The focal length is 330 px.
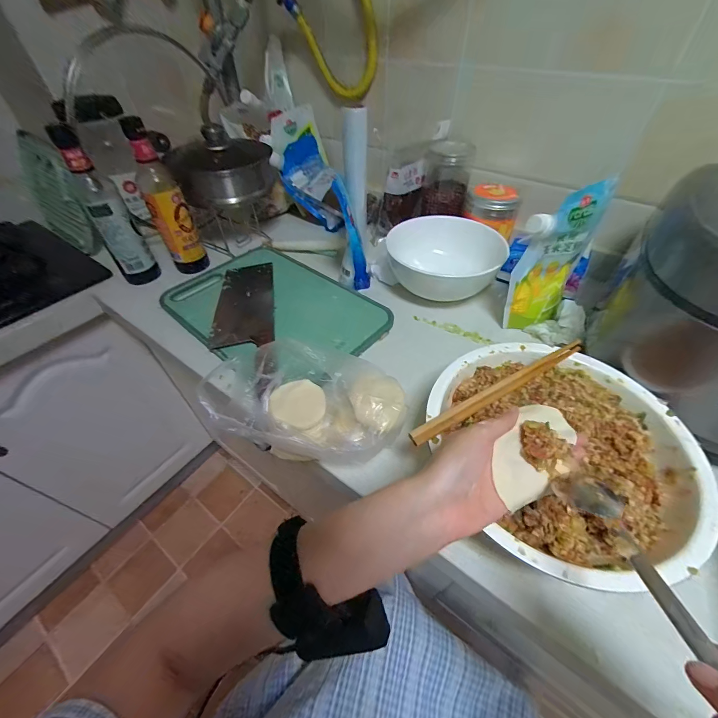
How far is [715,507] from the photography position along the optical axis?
266 mm

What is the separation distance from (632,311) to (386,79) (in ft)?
2.008

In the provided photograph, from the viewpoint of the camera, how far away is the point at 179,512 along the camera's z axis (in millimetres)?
1050

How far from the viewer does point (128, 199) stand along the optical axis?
2.271 ft

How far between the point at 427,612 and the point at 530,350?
0.414 metres

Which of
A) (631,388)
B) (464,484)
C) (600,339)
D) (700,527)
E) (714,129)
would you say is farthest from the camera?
(714,129)

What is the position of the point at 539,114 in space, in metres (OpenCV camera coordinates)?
(0.302, -0.409, 0.550)

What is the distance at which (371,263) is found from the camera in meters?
0.633

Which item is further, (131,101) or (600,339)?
(131,101)

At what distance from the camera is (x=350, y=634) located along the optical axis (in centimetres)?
24.8

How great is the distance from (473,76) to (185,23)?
0.768 metres

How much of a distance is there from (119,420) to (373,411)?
74.3 centimetres

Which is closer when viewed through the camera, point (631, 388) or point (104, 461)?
point (631, 388)

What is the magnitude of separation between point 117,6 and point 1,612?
1341 mm

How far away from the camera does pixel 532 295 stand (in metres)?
0.493

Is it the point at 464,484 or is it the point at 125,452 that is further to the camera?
the point at 125,452

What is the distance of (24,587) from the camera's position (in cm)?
76.7

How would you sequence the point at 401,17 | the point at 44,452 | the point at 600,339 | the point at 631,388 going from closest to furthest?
1. the point at 631,388
2. the point at 600,339
3. the point at 401,17
4. the point at 44,452

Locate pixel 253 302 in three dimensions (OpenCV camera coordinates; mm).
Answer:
(-181, -98, 564)

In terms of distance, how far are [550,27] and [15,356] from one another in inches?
38.71

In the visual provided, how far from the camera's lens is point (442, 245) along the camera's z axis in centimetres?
60.1

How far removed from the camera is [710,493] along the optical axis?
27.3 cm

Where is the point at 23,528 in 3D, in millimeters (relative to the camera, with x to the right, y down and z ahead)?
(-711, 359, 695)
